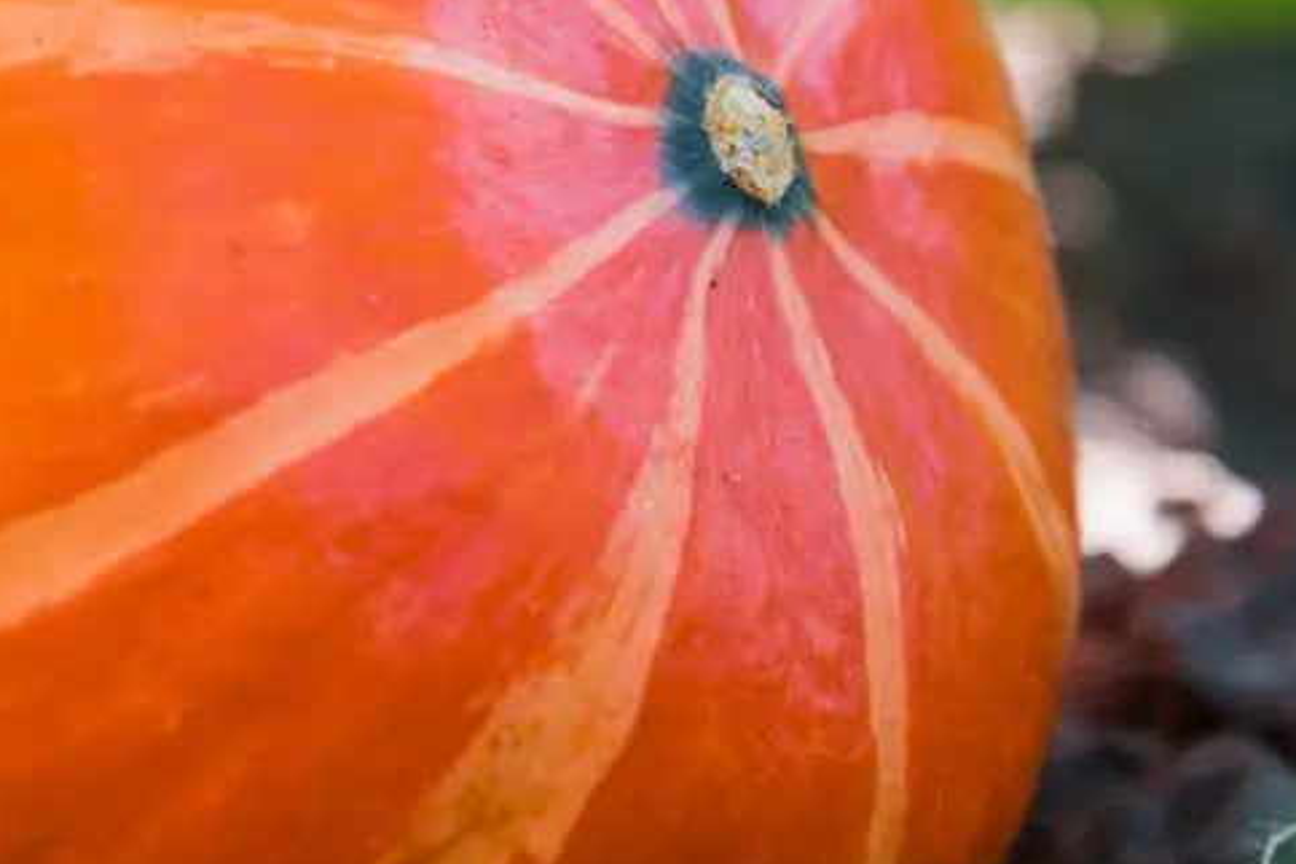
(1) Judging from the image, how far is the pumpkin stem scar located at (733, 146) from the orange pumpkin located at (334, 385) in inches? Roughly is fine. Number only.
Solution: 2
(2) What's the distance from my viewpoint to pixel (564, 97) in inches? Roughly is fine. Number only.
Solution: 22
(3) Find the distance between the pumpkin stem scar located at (733, 146) and the camera. Report lengths in inches. Roughly is fine. Number only.
Solution: 22
(4) is the camera less than 30 inches away from the orange pumpkin
Write 1 for yes and 0 for no.
Solution: 1
(5) what is distance of pixel (607, 191) to the camera
Report lengths in inches. Roughly is fine. Number only.
Solution: 22
(6) i need the depth for pixel (339, 779)
Report lengths in inches. Roughly is fine. Number only.
Solution: 21
(7) how far is pixel (315, 465) from pixel (564, 97) in real life
Report lengths in inches. Roughly is fine. Number only.
Solution: 2
